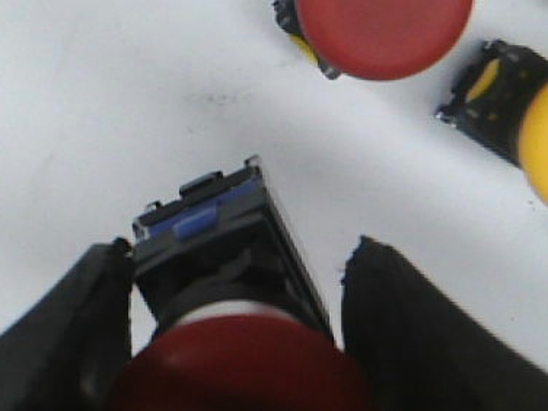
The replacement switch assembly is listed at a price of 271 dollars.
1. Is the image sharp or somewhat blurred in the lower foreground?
The lower foreground is noticeably blurred.
2. Can you tell how far the red button @ <238, 401> is from the camera? (in cm)
Around 9.4 centimeters.
3. Between the spot at <273, 267> and the spot at <537, 188>, which is nearer the lens?
The spot at <273, 267>.
4. Please tell me the depth of the spot at <149, 41> as seen from the camera. (in cm)
Around 22.8 centimeters.
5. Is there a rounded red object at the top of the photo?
Yes, a rounded red object is visible at the top of the photo.
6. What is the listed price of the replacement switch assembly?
The replacement switch assembly is listed at 271 dollars.
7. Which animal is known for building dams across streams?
The beaver is known for building dams across streams.
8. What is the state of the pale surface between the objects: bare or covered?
Bare
